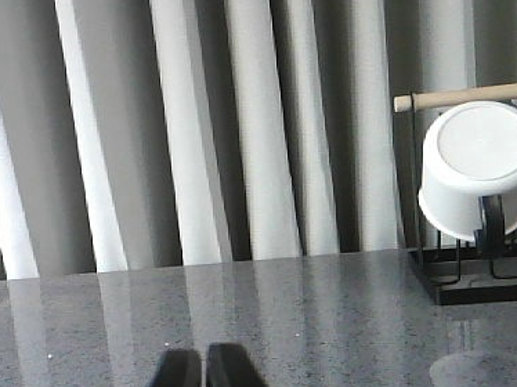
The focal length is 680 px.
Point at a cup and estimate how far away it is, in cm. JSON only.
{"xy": [483, 144], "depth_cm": 54.6}
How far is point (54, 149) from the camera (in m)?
0.84
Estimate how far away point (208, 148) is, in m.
0.79
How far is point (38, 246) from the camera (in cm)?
83.6
